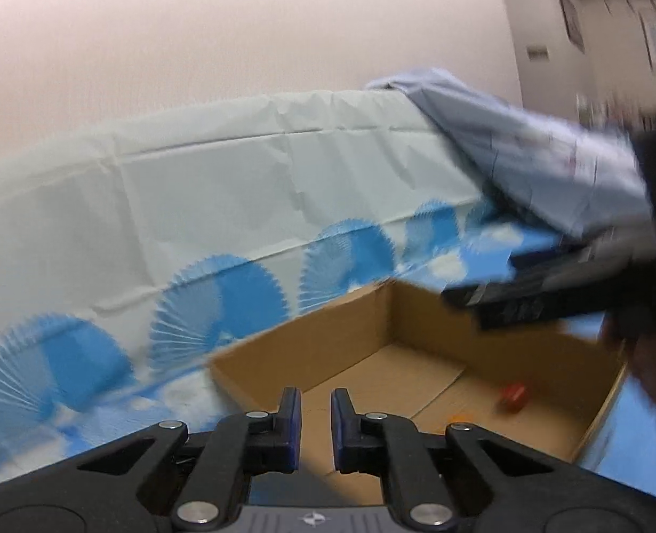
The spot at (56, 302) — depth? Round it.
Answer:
around 48cm
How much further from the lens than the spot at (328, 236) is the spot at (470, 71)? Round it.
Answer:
around 67cm
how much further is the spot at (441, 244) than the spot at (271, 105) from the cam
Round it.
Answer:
around 29cm
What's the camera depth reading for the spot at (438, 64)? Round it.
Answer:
around 131cm
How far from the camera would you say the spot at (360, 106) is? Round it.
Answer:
around 88cm
